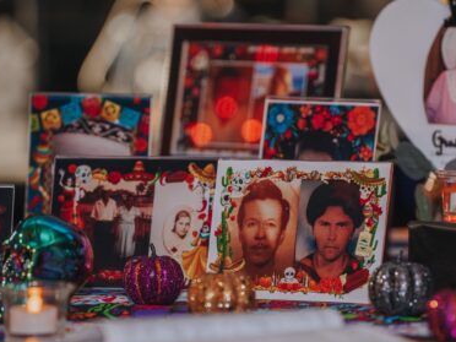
The framed photograph near <300, 227> is roughly 0.17 m across.
Looking at the glass skull ornament near <45, 253> and the black framed photo near <242, 81>, the one further back is the black framed photo.
The camera is separated from the framed photograph near <300, 227> by 1.69 m.
The black framed photo near <242, 81> and the glass skull ornament near <45, 253> sit about 0.39 m from each other.
The object referred to as the black framed photo near <242, 81> is roughly 0.22 m long.
